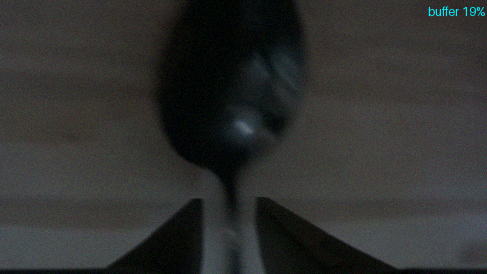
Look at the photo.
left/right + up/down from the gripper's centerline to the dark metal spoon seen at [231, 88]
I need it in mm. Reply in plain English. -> 3 mm to the left and 47 mm up, roughly.
